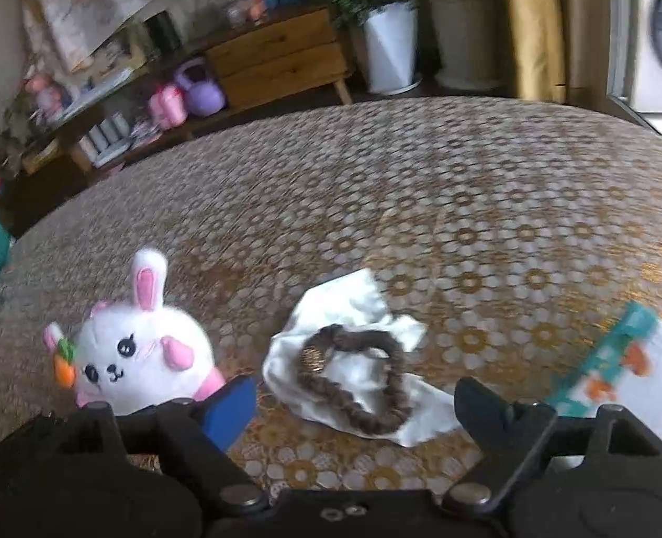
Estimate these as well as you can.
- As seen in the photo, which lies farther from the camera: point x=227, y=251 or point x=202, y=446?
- point x=227, y=251
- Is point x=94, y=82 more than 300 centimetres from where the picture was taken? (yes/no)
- no
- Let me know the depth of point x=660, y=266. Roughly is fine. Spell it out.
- twenty-one centimetres
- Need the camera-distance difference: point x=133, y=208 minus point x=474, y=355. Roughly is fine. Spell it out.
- twenty-six centimetres
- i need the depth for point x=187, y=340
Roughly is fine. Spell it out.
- twenty-two centimetres
